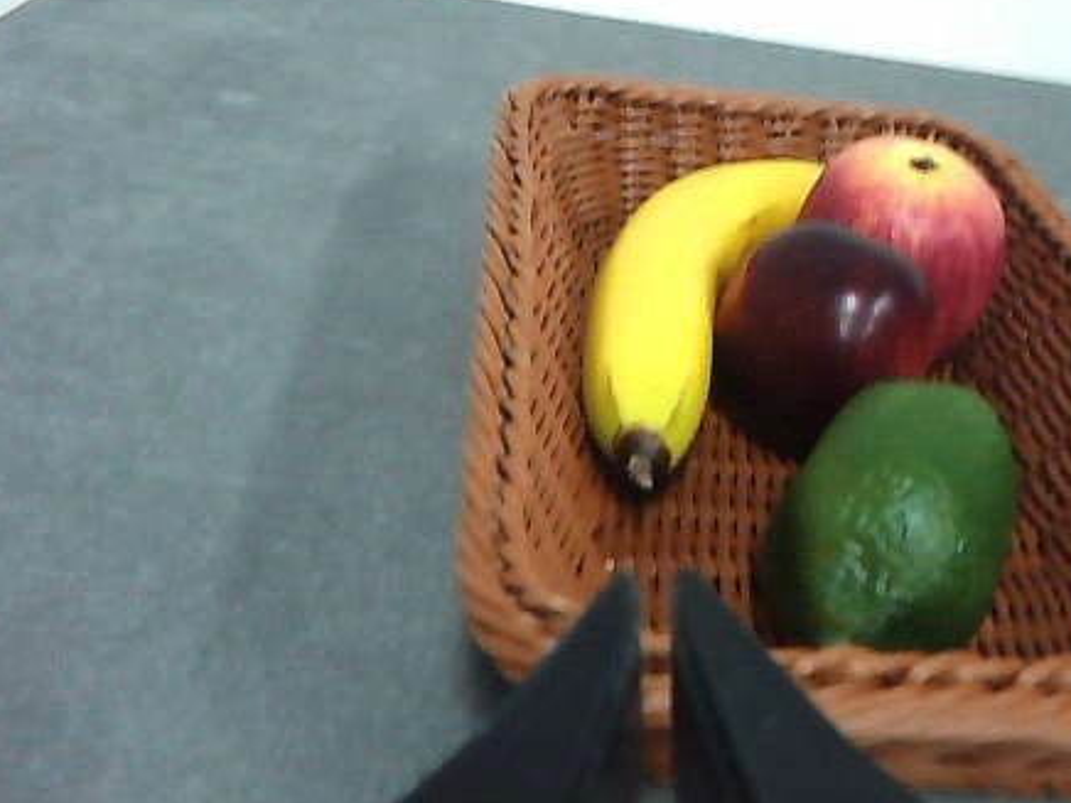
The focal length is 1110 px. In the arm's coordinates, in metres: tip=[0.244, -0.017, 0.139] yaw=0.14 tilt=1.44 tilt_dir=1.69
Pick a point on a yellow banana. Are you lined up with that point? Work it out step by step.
Yellow banana: at (676, 300)
Spot straight below the gripper: below the image
Gap right in the image ≈ 0.013 m
Gap up in the image ≈ 0.192 m
Image right, in the arm's axes = (cos(yaw), sin(yaw)) = (cos(0.14), sin(0.14)) = (0.990, 0.140)
Image up, in the arm's axes = (-sin(yaw), cos(yaw)) = (-0.140, 0.990)
Move = gap right * image right + gap up * image up = 0.013 * (0.990, 0.140) + 0.192 * (-0.140, 0.990) = (-0.014, 0.192) m
Goal = tip + move = (0.244, -0.017) + (-0.014, 0.192) = (0.230, 0.175) m
Distance to move = sqrt((-0.014)^2 + 0.192^2) = 0.193 m
Lined up (within 0.02 m)? 0.193 >= 0.02, so no
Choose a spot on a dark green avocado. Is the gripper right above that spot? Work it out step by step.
Dark green avocado: at (897, 521)
Spot straight below the gripper: below the image
Gap right in the image ≈ 0.059 m
Gap up in the image ≈ 0.099 m
Image right, in the arm's axes = (cos(yaw), sin(yaw)) = (cos(0.14), sin(0.14)) = (0.990, 0.140)
Image up, in the arm's axes = (-sin(yaw), cos(yaw)) = (-0.140, 0.990)
Move = gap right * image right + gap up * image up = 0.059 * (0.990, 0.140) + 0.099 * (-0.140, 0.990) = (0.045, 0.106) m
Goal = tip + move = (0.244, -0.017) + (0.045, 0.106) = (0.289, 0.089) m
Distance to move = sqrt(0.045^2 + 0.106^2) = 0.115 m
Lined up (within 0.02 m)? 0.115 >= 0.02, so no
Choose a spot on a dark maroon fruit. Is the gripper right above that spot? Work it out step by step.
Dark maroon fruit: at (816, 313)
Spot straight below the gripper: below the image
Gap right in the image ≈ 0.050 m
Gap up in the image ≈ 0.179 m
Image right, in the arm's axes = (cos(yaw), sin(yaw)) = (cos(0.14), sin(0.14)) = (0.990, 0.140)
Image up, in the arm's axes = (-sin(yaw), cos(yaw)) = (-0.140, 0.990)
Move = gap right * image right + gap up * image up = 0.050 * (0.990, 0.140) + 0.179 * (-0.140, 0.990) = (0.024, 0.184) m
Goal = tip + move = (0.244, -0.017) + (0.024, 0.184) = (0.268, 0.167) m
Distance to move = sqrt(0.024^2 + 0.184^2) = 0.186 m
Lined up (within 0.02 m)? 0.186 >= 0.02, so no
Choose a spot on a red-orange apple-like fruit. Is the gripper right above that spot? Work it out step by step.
Red-orange apple-like fruit: at (915, 222)
Spot straight below the gripper: below the image
Gap right in the image ≈ 0.084 m
Gap up in the image ≈ 0.224 m
Image right, in the arm's axes = (cos(yaw), sin(yaw)) = (cos(0.14), sin(0.14)) = (0.990, 0.140)
Image up, in the arm's axes = (-sin(yaw), cos(yaw)) = (-0.140, 0.990)
Move = gap right * image right + gap up * image up = 0.084 * (0.990, 0.140) + 0.224 * (-0.140, 0.990) = (0.052, 0.234) m
Goal = tip + move = (0.244, -0.017) + (0.052, 0.234) = (0.296, 0.217) m
Distance to move = sqrt(0.052^2 + 0.234^2) = 0.240 m
Lined up (within 0.02 m)? 0.240 >= 0.02, so no
